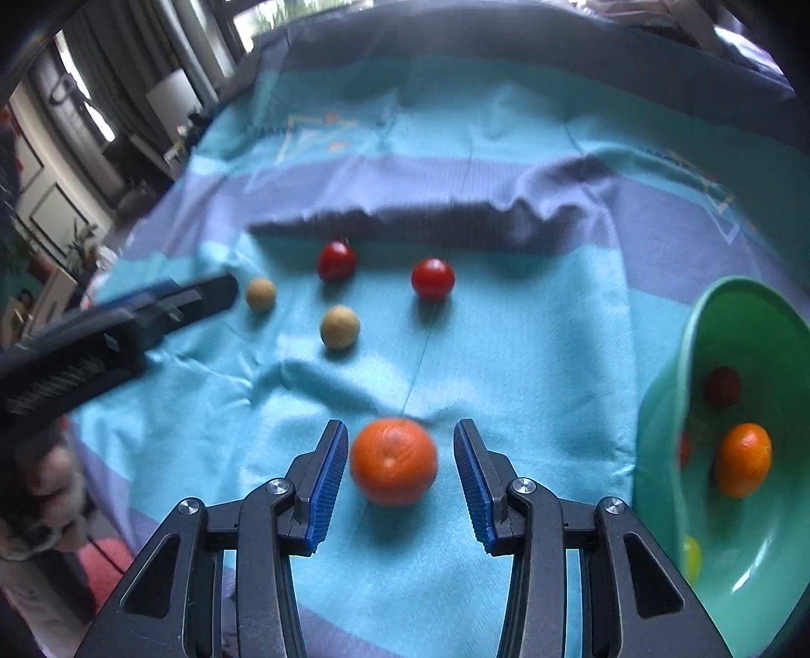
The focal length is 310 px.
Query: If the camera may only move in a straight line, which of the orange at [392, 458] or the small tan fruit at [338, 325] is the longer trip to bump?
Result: the small tan fruit
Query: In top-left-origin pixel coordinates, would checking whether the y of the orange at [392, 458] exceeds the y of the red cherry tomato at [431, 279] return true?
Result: yes
